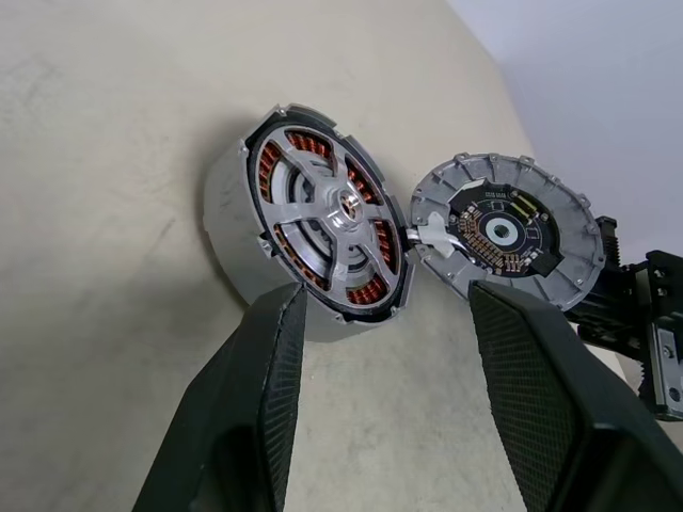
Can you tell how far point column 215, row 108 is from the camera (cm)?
16.9cm
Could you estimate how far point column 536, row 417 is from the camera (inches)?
2.7in
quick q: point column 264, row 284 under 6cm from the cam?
No
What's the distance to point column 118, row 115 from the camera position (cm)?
13.2cm
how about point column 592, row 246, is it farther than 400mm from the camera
No
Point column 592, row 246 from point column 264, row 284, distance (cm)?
14.9cm
